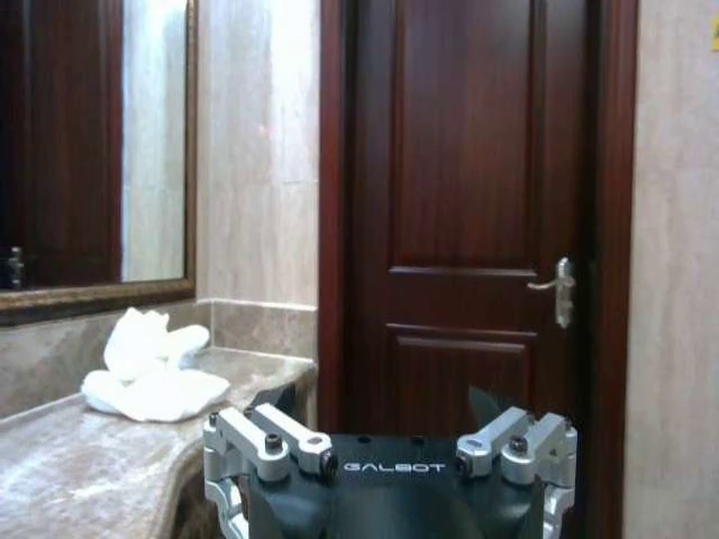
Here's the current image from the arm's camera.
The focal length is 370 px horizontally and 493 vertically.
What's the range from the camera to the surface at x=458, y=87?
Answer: around 108.9 centimeters
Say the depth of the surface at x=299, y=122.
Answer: around 112.4 centimeters
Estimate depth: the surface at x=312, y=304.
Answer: around 110.1 centimeters
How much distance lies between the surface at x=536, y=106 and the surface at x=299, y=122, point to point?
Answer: around 69.6 centimeters
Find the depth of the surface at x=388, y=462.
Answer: around 13.1 centimeters
